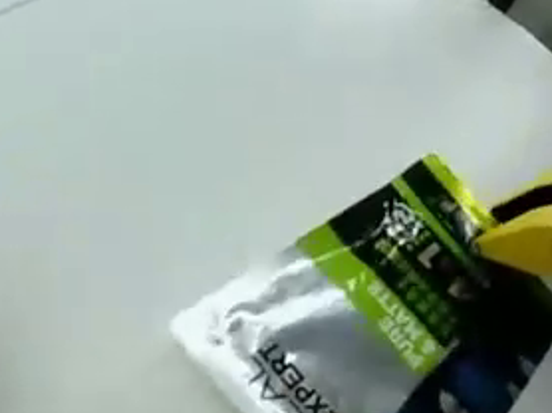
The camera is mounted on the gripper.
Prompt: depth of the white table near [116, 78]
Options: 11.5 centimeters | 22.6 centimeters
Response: 22.6 centimeters

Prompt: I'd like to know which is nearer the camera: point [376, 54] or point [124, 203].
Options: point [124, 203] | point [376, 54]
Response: point [124, 203]

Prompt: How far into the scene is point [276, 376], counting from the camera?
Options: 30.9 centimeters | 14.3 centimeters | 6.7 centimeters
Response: 14.3 centimeters

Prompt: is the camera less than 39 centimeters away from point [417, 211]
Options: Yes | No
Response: Yes

